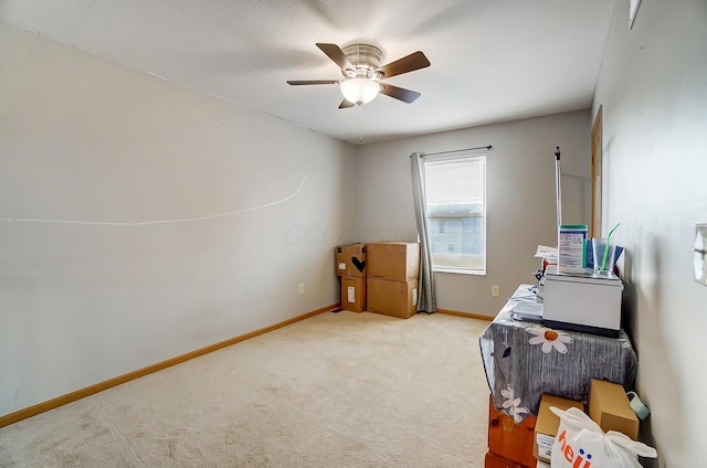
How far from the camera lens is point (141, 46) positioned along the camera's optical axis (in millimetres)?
2141

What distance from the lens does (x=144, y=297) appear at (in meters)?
2.51

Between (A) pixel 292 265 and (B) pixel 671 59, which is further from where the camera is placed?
(A) pixel 292 265

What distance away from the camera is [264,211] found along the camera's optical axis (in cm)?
346

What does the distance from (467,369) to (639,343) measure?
5.20 feet

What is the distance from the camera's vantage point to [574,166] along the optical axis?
131 inches

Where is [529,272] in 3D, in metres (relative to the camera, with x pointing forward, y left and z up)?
(3.62, -1.96, -0.42)

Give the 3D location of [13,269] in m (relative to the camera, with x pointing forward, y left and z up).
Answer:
(1.93, 2.02, -0.21)

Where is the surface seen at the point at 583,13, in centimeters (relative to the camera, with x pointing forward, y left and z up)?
(181, -128, 123)

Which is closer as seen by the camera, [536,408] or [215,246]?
[536,408]

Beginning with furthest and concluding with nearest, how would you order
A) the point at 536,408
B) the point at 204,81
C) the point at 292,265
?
the point at 292,265
the point at 204,81
the point at 536,408

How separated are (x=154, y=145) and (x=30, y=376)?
1.73 m

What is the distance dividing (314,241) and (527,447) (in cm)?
314

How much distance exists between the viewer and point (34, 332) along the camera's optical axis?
2002 mm

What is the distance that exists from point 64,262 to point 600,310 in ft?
9.74

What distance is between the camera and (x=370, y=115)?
137 inches

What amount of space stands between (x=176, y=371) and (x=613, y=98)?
3427 millimetres

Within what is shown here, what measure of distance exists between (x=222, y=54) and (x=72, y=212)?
4.79 ft

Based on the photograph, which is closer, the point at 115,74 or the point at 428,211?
the point at 115,74

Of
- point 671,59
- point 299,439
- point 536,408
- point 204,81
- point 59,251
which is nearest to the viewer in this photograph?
point 671,59

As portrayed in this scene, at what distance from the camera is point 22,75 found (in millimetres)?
1948

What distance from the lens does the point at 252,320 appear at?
3.34 m

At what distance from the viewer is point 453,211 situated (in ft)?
13.4
